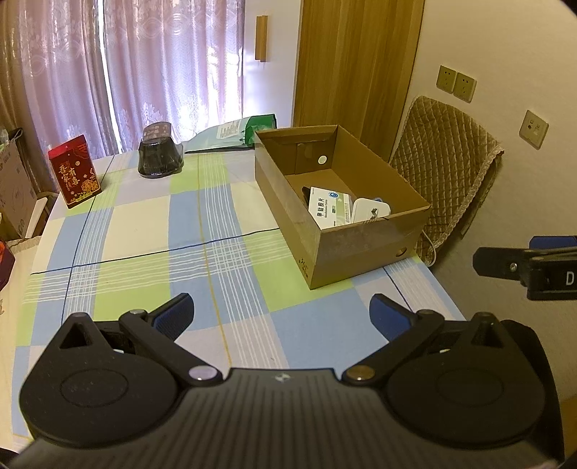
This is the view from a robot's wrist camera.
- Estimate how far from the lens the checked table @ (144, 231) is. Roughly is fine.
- 50 centimetres
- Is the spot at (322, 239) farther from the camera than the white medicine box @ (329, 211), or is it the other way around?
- the white medicine box @ (329, 211)
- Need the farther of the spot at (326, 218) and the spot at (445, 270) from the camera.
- the spot at (445, 270)
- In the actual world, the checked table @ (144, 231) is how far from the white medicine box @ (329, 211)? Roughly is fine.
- 36 centimetres
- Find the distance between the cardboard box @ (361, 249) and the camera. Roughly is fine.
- 39 centimetres
